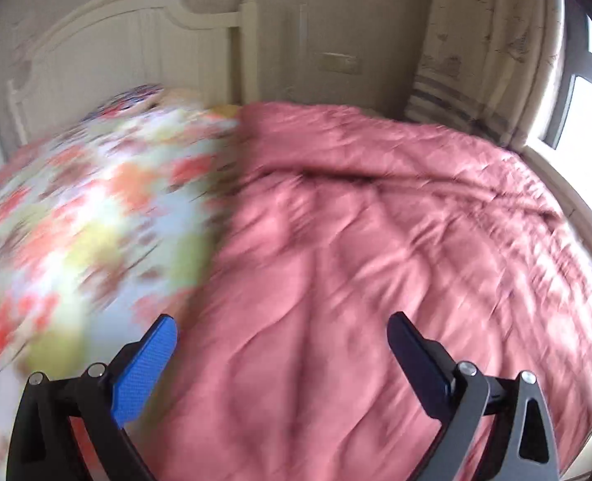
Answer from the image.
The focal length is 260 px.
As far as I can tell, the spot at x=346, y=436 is 9.5 cm from the camera.
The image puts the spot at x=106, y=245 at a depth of 17.8 cm.
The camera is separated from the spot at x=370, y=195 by 22.7 cm.
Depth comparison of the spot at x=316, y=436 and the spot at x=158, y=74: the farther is the spot at x=158, y=74.
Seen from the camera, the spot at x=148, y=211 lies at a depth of 22.4 cm.
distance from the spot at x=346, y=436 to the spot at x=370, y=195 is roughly 19.4 cm
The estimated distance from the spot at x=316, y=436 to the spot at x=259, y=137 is 25.6 cm.
